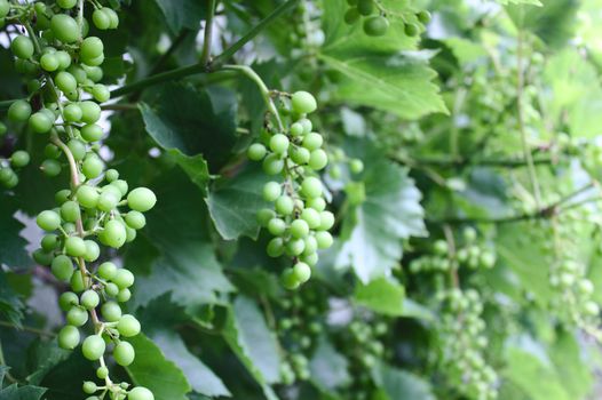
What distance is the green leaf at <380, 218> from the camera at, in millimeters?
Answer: Roughly 791 mm.
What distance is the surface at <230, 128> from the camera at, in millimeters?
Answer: Roughly 612 mm.
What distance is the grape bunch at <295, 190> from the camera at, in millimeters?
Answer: Roughly 545 mm.
